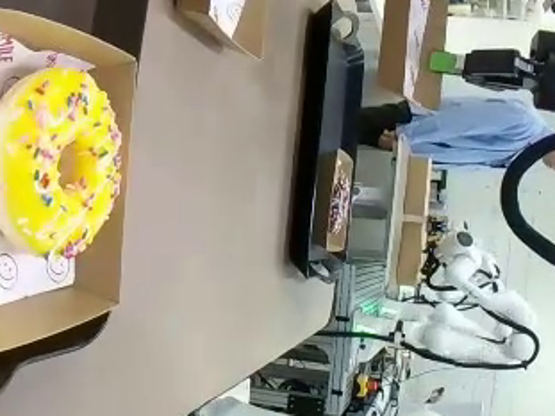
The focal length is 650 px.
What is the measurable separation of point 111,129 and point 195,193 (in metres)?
0.230

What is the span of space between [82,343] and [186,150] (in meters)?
0.233

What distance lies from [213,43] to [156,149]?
0.143 meters

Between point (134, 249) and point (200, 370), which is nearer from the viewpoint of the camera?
point (134, 249)

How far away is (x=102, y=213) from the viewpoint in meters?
0.335

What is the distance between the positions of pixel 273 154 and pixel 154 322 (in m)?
0.331

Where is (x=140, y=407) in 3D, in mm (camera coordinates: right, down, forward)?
(-108, 154, 480)

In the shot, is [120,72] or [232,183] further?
[232,183]

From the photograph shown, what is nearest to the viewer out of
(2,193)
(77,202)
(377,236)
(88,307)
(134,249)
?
(2,193)

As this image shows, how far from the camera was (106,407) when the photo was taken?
0.427 m

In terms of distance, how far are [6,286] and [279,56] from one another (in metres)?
0.529

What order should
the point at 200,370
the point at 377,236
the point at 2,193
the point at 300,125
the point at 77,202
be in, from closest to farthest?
the point at 2,193
the point at 77,202
the point at 200,370
the point at 300,125
the point at 377,236

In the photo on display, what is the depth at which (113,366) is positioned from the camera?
434mm

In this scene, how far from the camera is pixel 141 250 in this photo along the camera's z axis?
471 millimetres

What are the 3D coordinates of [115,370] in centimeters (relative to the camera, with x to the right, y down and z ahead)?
(-11.6, 11.3, 43.8)

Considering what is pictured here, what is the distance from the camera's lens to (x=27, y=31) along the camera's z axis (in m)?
0.278

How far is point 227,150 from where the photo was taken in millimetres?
633

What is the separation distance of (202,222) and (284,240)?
27.7cm

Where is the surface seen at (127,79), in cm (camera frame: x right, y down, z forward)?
(-8.6, -7.4, 36.1)

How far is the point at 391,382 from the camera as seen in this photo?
296.9 centimetres

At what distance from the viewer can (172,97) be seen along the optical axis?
50.6 cm

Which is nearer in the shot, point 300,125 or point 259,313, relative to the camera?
point 259,313

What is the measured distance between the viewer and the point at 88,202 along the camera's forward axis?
0.321 metres
